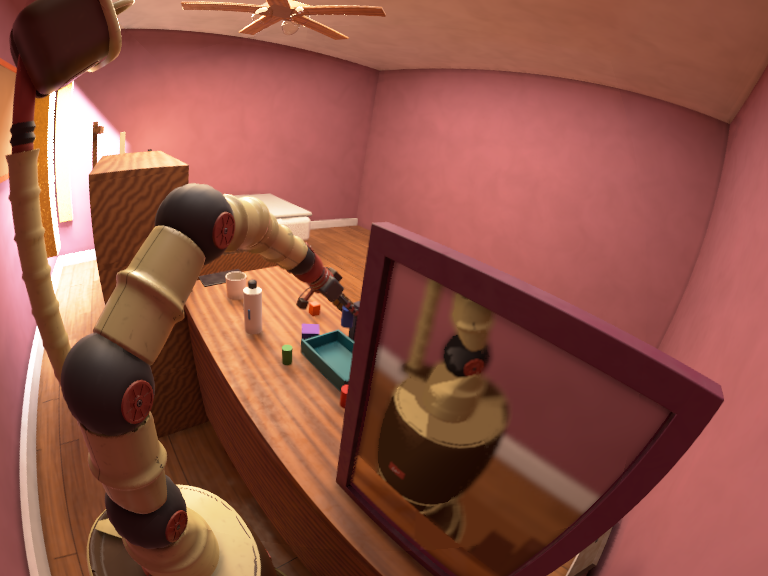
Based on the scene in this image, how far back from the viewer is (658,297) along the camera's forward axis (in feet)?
8.882

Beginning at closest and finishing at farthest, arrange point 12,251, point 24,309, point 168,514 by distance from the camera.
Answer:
point 168,514 < point 12,251 < point 24,309

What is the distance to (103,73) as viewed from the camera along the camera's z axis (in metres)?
2.260

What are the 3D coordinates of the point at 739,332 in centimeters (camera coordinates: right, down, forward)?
(153.8, 19.2, 85.1)

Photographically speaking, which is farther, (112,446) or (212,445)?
(212,445)

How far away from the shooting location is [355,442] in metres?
0.581

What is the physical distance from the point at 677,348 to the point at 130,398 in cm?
307.2

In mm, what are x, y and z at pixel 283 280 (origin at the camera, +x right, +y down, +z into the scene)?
(-485, -36, 1570)

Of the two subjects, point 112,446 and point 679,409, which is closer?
point 679,409

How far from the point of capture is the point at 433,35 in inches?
108.07

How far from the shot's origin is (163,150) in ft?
10.648

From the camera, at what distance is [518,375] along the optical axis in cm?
32.7

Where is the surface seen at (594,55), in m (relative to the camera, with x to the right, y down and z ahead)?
(1.832, -2.023, 2.013)

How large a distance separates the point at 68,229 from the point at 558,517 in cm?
475.4

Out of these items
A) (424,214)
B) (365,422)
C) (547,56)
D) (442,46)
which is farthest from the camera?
(424,214)

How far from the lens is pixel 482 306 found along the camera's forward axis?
335mm

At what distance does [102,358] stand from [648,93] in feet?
13.498

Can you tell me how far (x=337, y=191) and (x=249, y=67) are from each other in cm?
251.2

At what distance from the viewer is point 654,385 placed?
0.698 feet

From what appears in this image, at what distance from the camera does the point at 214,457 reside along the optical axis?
143.5 centimetres

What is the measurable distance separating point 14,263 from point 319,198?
4398 millimetres

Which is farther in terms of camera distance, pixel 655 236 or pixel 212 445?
pixel 655 236

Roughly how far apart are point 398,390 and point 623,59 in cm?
315.6
